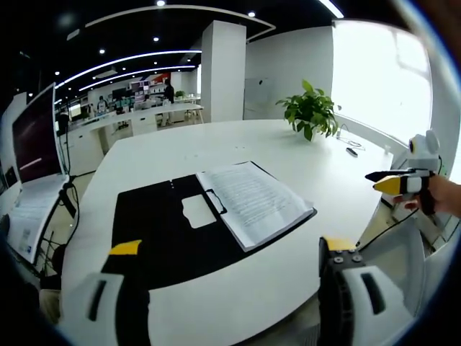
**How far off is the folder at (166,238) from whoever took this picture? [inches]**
~10.7 inches

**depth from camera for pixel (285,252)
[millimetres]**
~254 millimetres

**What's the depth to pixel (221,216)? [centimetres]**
~32.8 centimetres

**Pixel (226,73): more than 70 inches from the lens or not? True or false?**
true

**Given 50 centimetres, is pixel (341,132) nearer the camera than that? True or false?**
false

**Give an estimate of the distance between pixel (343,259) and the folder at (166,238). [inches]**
~12.1 inches

